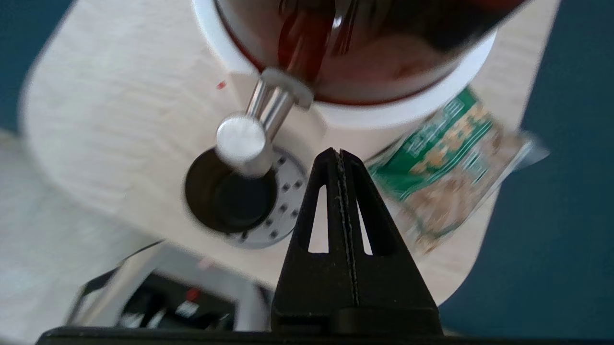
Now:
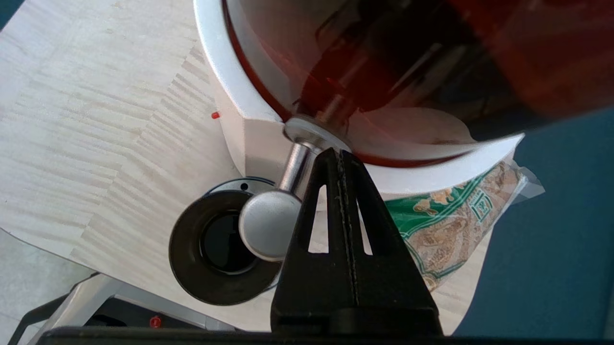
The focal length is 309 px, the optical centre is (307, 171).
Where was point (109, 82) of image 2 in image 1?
[142, 69]
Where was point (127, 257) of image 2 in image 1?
[160, 216]
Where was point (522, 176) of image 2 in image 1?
[526, 141]
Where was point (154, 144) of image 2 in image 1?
[180, 121]
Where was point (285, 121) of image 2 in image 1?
[260, 72]
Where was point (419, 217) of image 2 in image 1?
[415, 179]
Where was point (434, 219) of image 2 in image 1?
[429, 180]
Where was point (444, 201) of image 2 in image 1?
[439, 163]
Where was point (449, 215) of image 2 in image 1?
[444, 176]
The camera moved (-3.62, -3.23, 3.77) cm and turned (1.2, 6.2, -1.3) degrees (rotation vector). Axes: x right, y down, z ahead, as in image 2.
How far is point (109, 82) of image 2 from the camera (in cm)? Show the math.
Same point in image 1: (142, 69)
Lens distortion: small
With the camera's turn undone = (142, 69) rotated by (-1.2, -6.2, 1.3) degrees = (100, 65)
Parallax in y = 65 − 82 = -17 px
Pixels from centre = 65 − 171 = -106 px
Depth = (focal length × move down − pixels from centre × move ahead) ÷ parallax = (309 × (-3.23) − (-106) × 3.77) ÷ (-17) = (-998.07 − (-399.62)) ÷ (-17) = -598.45 ÷ (-17) = 35.2 cm
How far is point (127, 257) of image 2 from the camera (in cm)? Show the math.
Same point in image 1: (160, 216)
Lens distortion: small
With the camera's turn undone = (160, 216) rotated by (-1.2, -6.2, 1.3) degrees = (115, 222)
Parallax in y = 222 − 257 = -35 px
Pixels from centre = 222 − 171 = 51 px
Depth = (focal length × move down − pixels from centre × move ahead) ÷ parallax = (309 × (-3.23) − 51 × 3.77) ÷ (-35) = (-998.07 − 192.27) ÷ (-35) = -1190.34 ÷ (-35) = 34.0 cm
